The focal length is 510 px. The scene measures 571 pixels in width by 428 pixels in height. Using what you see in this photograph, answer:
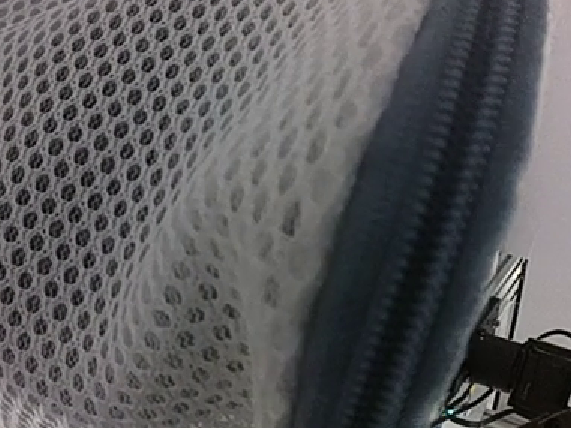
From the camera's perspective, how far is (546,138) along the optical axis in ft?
2.017

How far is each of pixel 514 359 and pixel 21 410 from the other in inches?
21.72

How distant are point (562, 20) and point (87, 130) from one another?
64.2 cm

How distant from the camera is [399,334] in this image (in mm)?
57

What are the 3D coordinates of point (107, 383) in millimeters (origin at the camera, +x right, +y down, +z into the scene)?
(-33, 30, 86)

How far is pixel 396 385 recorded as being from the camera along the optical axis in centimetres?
5.8

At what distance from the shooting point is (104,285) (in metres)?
0.088

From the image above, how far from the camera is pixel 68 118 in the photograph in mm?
92

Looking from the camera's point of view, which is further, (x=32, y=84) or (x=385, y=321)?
(x=32, y=84)

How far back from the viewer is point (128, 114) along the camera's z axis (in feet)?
0.296

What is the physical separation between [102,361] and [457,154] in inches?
2.71

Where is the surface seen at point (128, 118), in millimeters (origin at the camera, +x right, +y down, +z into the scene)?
(-29, -17, 90)

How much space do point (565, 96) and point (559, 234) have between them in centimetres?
19.2

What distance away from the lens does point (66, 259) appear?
89 millimetres

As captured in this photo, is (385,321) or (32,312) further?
(32,312)

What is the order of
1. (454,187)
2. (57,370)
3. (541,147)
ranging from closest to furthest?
(454,187) < (57,370) < (541,147)

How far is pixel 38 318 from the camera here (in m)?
0.087

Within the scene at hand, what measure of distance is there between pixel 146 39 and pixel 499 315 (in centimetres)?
70.4

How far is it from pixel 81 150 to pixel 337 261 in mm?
57

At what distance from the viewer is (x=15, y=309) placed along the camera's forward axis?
0.087 metres

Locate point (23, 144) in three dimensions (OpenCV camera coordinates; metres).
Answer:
(-0.051, -0.014, 0.090)

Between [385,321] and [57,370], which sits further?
[57,370]

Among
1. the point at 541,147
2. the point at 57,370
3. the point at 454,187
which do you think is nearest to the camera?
the point at 454,187
